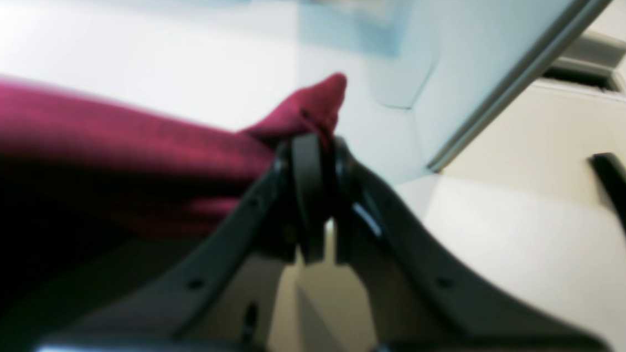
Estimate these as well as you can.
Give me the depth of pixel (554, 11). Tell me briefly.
Close to 20.9 cm.
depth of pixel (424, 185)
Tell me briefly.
36.9 cm.
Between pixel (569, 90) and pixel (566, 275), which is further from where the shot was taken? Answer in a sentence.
It would be pixel (569, 90).
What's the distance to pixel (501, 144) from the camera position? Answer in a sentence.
Pixel (501, 144) sits about 42.9 cm away.
